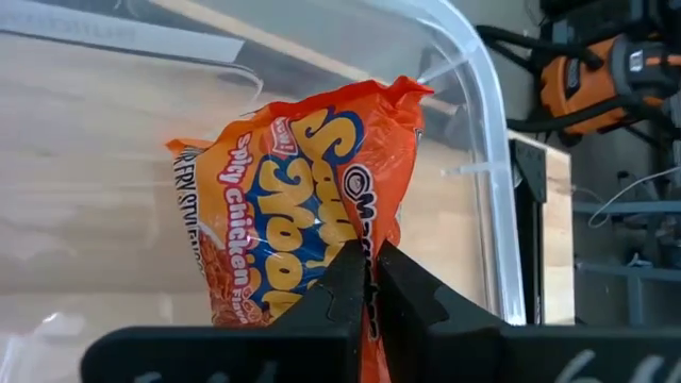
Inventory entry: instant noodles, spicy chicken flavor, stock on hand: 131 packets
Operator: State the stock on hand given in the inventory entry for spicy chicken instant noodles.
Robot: 131 packets
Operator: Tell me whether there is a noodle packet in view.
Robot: Yes, there is a noodle packet in view.
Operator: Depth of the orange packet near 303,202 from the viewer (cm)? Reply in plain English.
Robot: The orange packet near 303,202 sits about 11.2 cm away.
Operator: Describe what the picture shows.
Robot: A black gripper is at an orange packet of spicy chicken noodles in a clear plastic bin, with an orange and black machine in the background.
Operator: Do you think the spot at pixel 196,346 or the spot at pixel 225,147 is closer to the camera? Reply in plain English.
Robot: The spot at pixel 196,346 is closer to the camera.
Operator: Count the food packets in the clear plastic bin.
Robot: There is one food packet in the bin.
